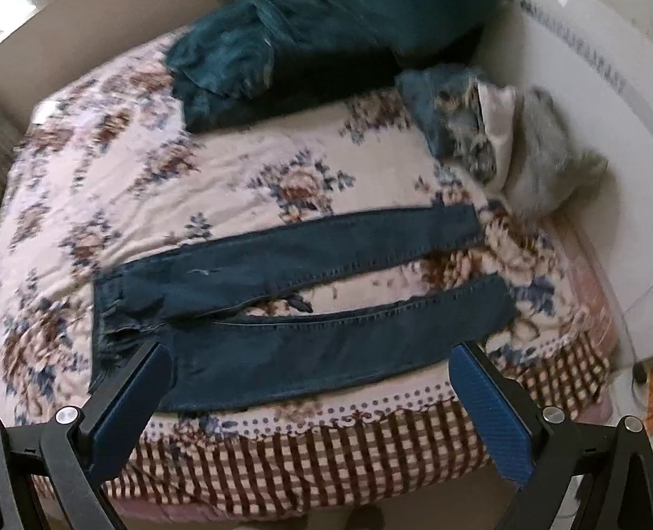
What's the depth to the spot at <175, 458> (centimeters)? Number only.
47.2

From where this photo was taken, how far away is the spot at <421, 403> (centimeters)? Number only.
49.9

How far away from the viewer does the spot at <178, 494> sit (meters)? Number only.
0.439

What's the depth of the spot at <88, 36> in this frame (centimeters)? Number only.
105.7

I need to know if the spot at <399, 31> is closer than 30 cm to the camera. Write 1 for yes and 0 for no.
0

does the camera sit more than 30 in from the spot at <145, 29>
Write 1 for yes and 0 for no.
1

